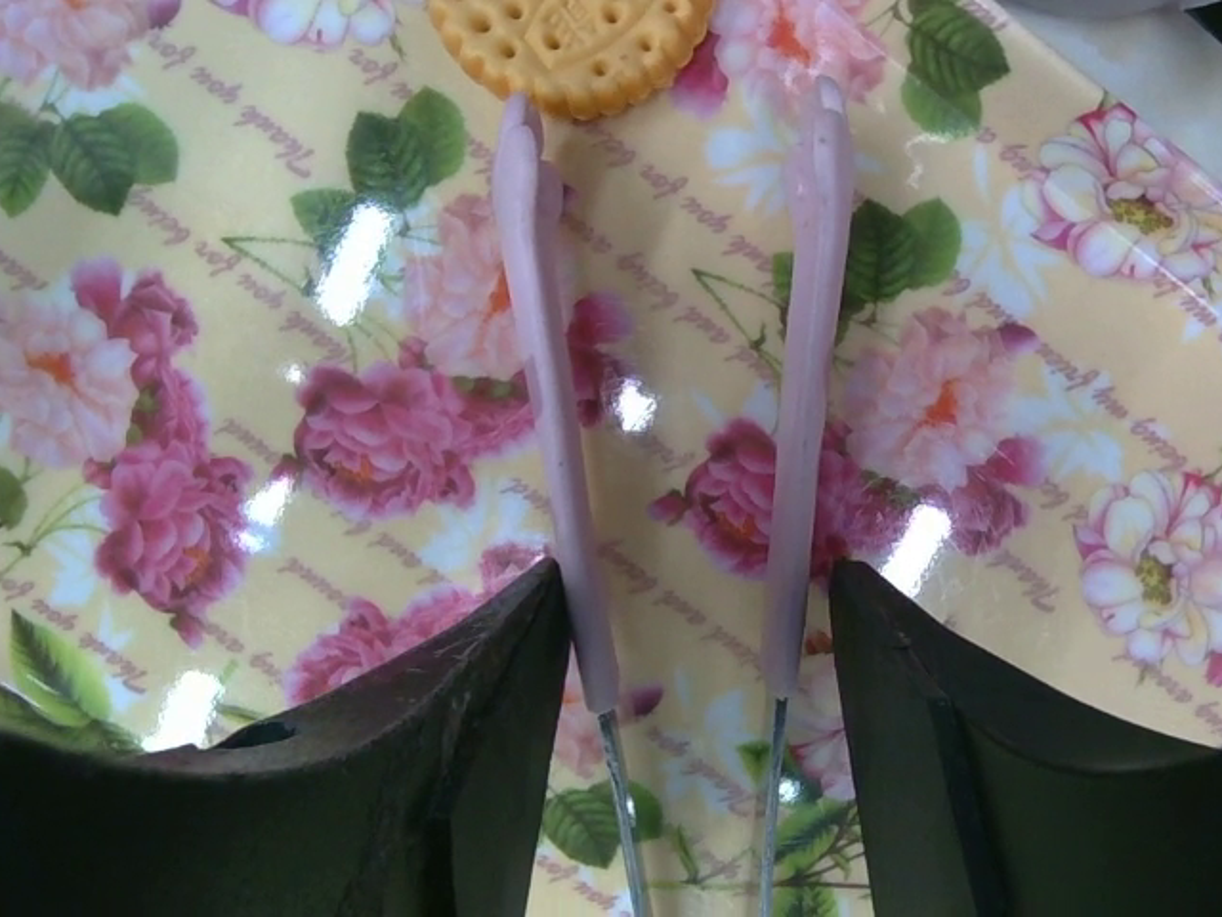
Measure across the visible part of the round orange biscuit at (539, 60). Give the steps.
Actual span ≈ 3.8 cm
Opposite edges: (457, 60), (688, 60)
Span in pixels = 688 - 457 = 231 px
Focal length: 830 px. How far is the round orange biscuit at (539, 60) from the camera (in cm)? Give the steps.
Depth = focal length · actual span / span in pixels = 830 · 3.8 / 231 = 13.7 cm
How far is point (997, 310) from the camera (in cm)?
14.8
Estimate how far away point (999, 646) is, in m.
0.156
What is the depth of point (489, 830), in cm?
9.4
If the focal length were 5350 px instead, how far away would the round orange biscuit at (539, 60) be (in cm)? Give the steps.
Depth = focal length · actual span / span in pixels = 5350 · 3.8 / 231 = 88.0 cm
